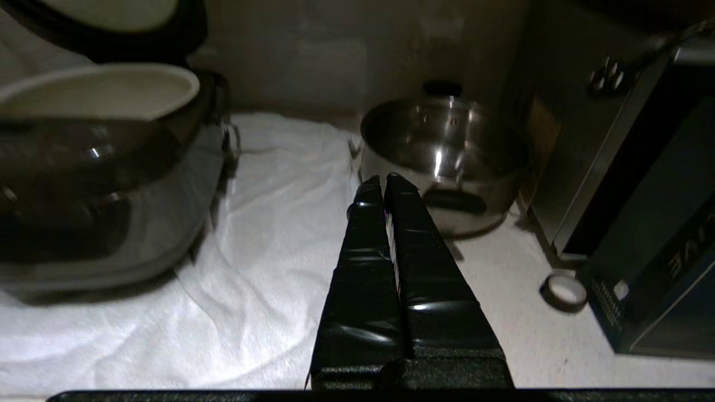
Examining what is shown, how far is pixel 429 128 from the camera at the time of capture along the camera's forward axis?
0.62 meters

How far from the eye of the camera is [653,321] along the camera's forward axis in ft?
1.15

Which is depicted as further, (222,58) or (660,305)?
(222,58)

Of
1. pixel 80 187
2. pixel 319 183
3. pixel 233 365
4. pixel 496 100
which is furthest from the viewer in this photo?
pixel 496 100

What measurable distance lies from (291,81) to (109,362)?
0.54m

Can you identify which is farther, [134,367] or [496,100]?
[496,100]

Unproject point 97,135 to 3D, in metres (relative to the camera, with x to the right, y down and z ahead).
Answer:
(-0.230, -0.060, 0.314)

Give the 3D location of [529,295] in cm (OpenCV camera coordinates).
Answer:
(20.5, 11.1, 43.5)

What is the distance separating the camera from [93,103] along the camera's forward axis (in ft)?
1.71

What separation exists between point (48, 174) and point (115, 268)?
11.2cm

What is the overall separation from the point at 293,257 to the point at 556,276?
0.33 meters

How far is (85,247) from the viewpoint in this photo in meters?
0.33

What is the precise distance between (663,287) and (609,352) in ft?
0.32

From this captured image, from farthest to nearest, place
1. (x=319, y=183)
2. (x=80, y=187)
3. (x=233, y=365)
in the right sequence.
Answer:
(x=319, y=183), (x=233, y=365), (x=80, y=187)

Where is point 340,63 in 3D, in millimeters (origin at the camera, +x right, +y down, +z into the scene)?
(-35, -260, 668)

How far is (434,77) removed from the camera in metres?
0.68

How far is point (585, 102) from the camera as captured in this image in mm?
402

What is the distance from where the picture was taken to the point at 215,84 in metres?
0.50

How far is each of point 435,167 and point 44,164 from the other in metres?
0.49

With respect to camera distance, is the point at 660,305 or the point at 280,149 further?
the point at 280,149

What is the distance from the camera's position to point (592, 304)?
425 millimetres

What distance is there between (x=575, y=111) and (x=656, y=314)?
0.23 metres

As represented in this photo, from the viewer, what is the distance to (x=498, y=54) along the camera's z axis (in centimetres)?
63.7
